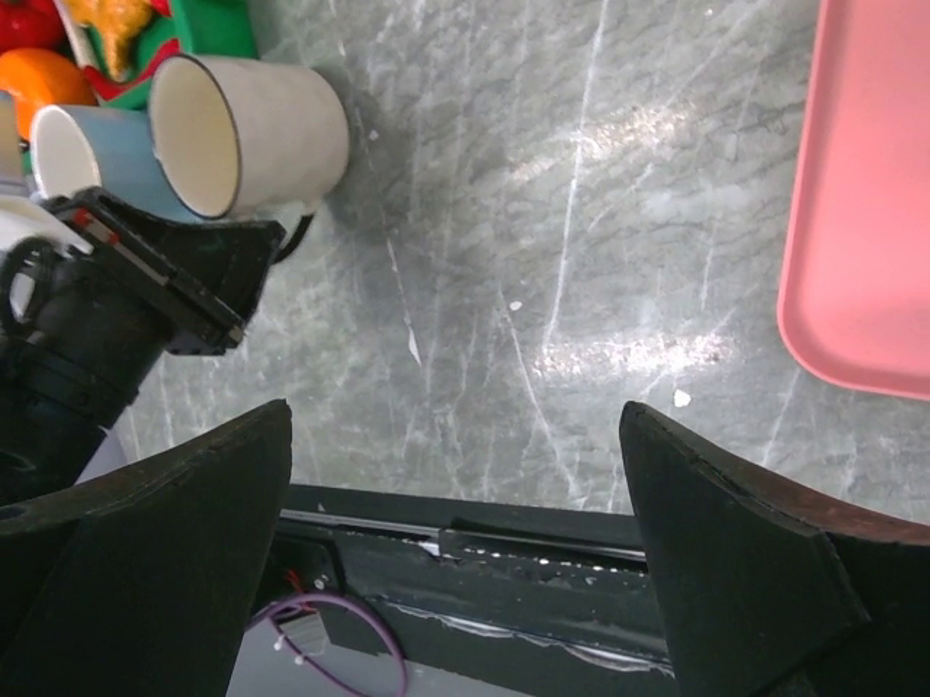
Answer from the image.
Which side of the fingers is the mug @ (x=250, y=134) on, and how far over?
Left 11.6 cm.

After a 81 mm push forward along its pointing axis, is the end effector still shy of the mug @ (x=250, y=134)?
Yes.

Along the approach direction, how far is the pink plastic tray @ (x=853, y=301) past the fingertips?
9.3 cm.

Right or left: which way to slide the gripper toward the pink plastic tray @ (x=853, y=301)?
Right.

